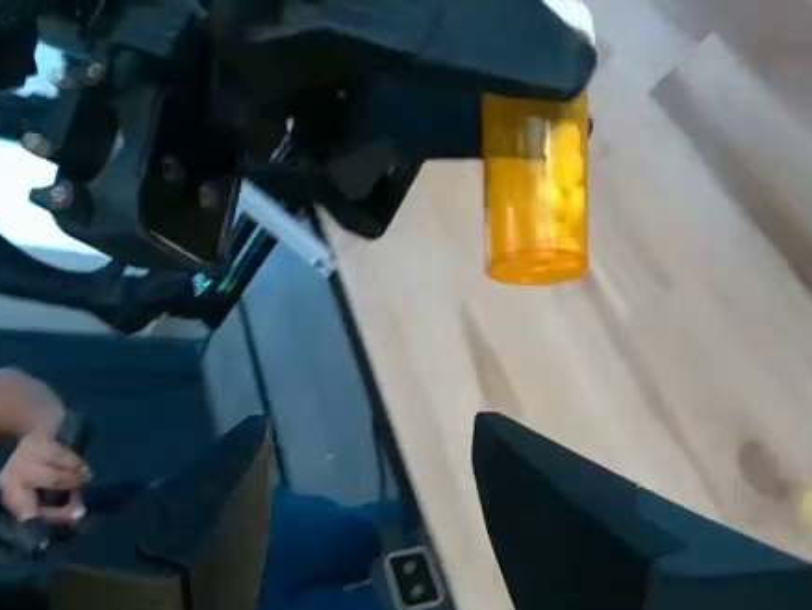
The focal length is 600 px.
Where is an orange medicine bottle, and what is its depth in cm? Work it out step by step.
Location: (532, 130)
Opposite edges: (484, 189), (586, 189)
Apparent size = 586 - 484 = 102 px
Physical size: about 2.0 cm
Depth = focal length * physical size / apparent size = 600 * 2.0 / 102 = 11.8 cm
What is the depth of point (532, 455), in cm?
8.6
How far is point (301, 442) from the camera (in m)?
2.14
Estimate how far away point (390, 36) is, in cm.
11.8
